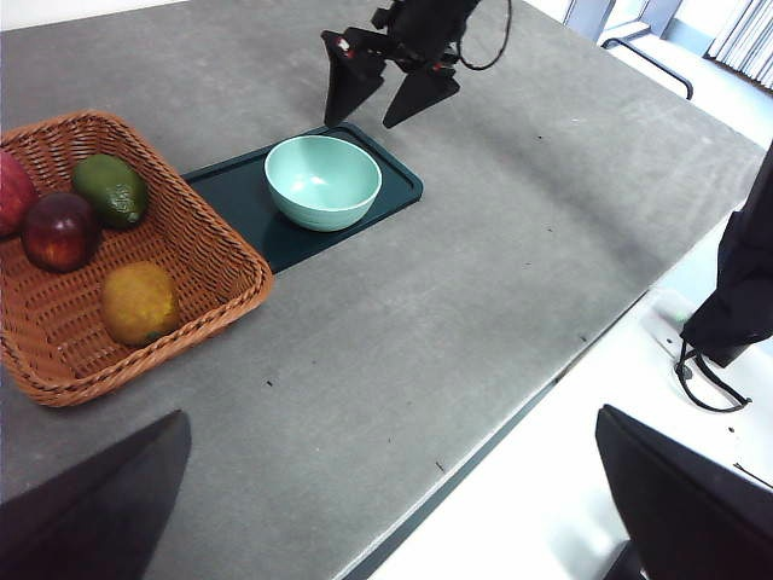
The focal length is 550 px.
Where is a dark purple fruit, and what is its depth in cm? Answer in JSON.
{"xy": [60, 230], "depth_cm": 45.0}
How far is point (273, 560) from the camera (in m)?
0.381
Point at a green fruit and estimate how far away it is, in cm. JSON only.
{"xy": [112, 191], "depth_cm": 49.0}
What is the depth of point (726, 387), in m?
0.561
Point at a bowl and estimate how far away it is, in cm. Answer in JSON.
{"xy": [323, 181], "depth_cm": 63.0}
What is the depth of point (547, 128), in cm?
82.0
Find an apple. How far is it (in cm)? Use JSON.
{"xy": [13, 191], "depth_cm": 46.2}
